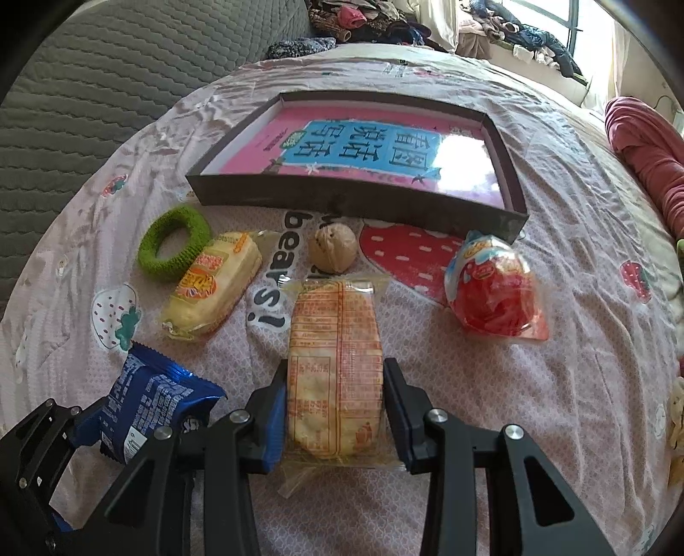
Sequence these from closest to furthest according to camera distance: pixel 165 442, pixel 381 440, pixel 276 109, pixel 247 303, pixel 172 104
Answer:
pixel 165 442 → pixel 381 440 → pixel 247 303 → pixel 276 109 → pixel 172 104

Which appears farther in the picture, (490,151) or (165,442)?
(490,151)

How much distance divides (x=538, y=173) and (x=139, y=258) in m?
0.40

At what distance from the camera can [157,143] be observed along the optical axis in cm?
29.4

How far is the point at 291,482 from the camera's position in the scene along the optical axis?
0.10 metres

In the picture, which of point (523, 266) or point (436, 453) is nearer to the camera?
point (436, 453)

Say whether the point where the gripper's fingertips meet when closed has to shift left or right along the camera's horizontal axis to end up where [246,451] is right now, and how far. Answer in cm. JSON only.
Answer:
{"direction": "left", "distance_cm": 2.6}

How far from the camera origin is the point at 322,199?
0.607ft

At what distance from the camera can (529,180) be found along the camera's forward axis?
0.652ft

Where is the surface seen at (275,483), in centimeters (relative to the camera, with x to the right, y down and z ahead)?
(-2.9, 8.6, 10.2)

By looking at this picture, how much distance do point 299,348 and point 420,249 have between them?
10.8 cm

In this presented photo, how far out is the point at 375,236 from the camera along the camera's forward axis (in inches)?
6.90

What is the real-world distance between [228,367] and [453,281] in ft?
0.41

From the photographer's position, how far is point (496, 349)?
0.413ft

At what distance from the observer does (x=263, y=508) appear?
9.5 cm

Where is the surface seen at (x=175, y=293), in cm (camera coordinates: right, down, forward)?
(-10.1, -0.5, 14.4)

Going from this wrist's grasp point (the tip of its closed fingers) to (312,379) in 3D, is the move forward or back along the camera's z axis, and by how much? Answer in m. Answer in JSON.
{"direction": "back", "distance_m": 0.034}

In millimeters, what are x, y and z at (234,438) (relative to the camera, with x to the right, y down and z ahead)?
(-28, 38, 63)

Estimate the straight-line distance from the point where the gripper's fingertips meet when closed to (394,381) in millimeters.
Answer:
42

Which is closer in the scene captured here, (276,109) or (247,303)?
(247,303)

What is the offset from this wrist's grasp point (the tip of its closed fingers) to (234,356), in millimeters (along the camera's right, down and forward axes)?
(-57, -6, 8)

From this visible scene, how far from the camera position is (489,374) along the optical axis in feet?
0.39

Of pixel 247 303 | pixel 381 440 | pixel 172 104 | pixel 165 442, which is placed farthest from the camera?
pixel 172 104

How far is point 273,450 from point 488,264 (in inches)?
4.44

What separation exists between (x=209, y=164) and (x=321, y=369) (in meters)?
0.23

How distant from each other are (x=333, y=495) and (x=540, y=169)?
0.35 m

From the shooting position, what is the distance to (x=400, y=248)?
168 millimetres
